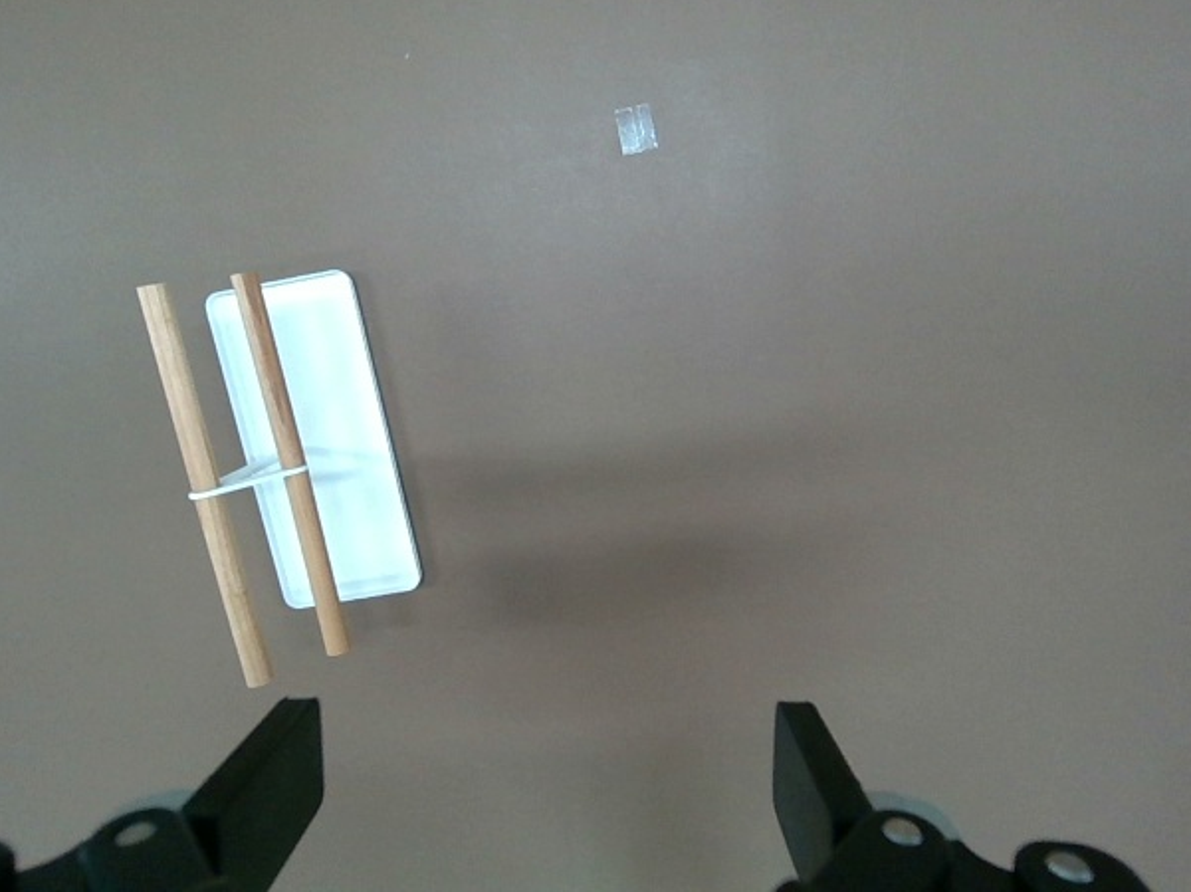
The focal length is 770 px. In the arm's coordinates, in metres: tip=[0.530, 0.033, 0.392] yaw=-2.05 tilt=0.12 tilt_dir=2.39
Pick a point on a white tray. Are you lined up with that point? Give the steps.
White tray: at (320, 332)
Going straight down, the gripper lands at: (604, 399)
Error right in the picture ≈ -0.200 m
Error up in the picture ≈ 0.053 m
Picture right, in the arm's axes = (cos(yaw), sin(yaw)) = (cos(-2.05), sin(-2.05)) = (-0.461, -0.887)
Picture up, in the arm's axes = (-sin(yaw), cos(yaw)) = (0.887, -0.461)
Move = error right × picture right + error up × picture up = -0.200 × (-0.461, -0.887) + 0.053 × (0.887, -0.461) = (0.139, 0.153) m
New position = tip + move = (0.530, 0.033) + (0.139, 0.153) = (0.669, 0.186) m
Distance to move = √(0.139² + 0.153²) = 0.207 m
Lined up (within 0.02 m)? 0.207 ≥ 0.02, so no
